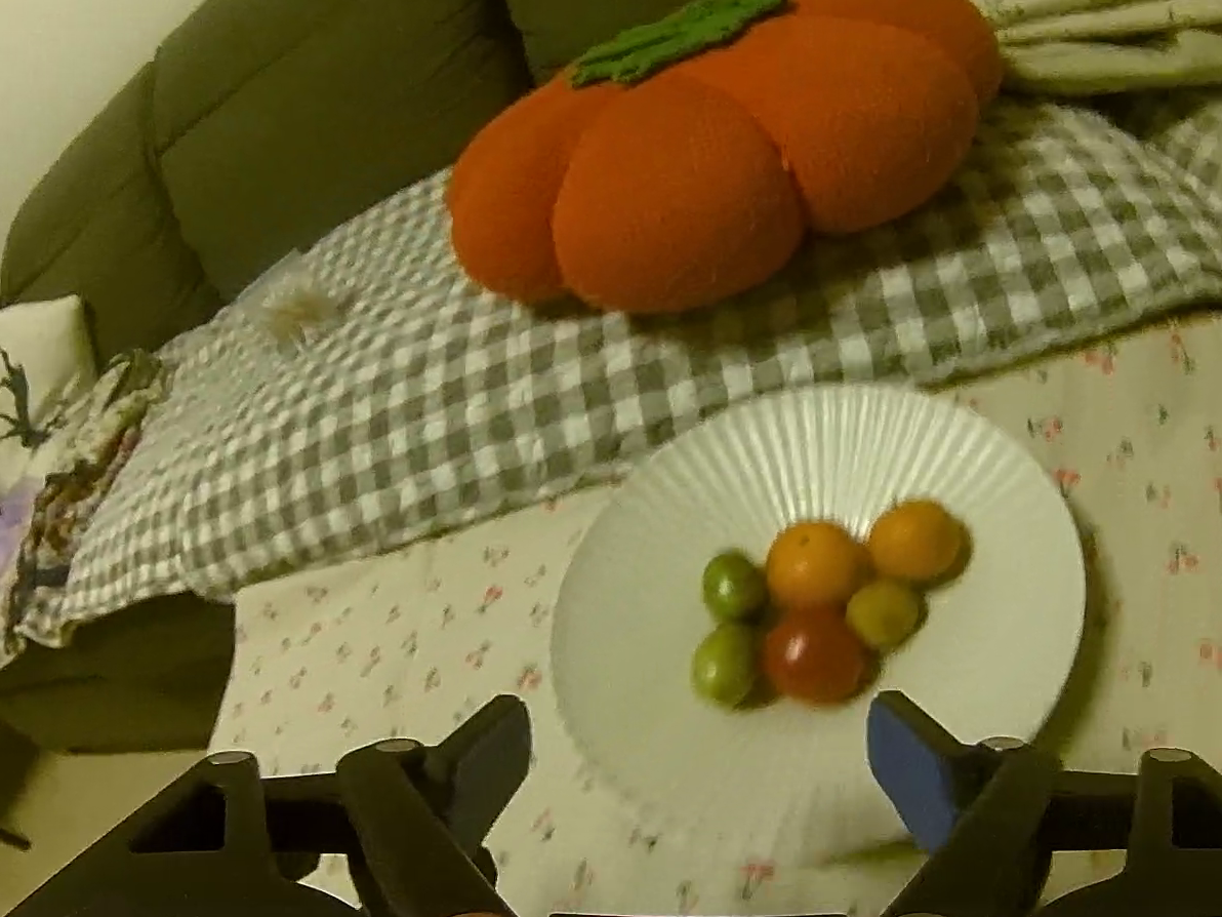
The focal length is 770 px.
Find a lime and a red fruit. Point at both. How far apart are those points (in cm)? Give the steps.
Lime: pixel (884, 613), depth ≈ 28.5 cm
Red fruit: pixel (815, 660), depth ≈ 28.1 cm
Difference across the image ≈ 3.2 cm
Depth difference = 28.5 - 28.1 = 0.4 cm
Straight-line distance = √(difference across the image² + depth difference²) = √(3.2² + 0.4²) = 3.2 cm
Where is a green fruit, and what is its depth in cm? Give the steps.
Pixel: (725, 660)
Opposite edges: (717, 702), (733, 623)
Size in pixels = √((733 - 717)² + (702 - 623)²) = 81 px
True size ≈ 3.1 cm
Distance = focal length × true size / size in pixels = 770 × 3.1 / 81 = 29.5 cm
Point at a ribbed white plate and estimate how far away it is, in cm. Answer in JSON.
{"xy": [776, 781], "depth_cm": 26.4}
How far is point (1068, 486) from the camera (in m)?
0.32
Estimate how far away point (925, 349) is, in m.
0.36
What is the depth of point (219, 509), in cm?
50.4
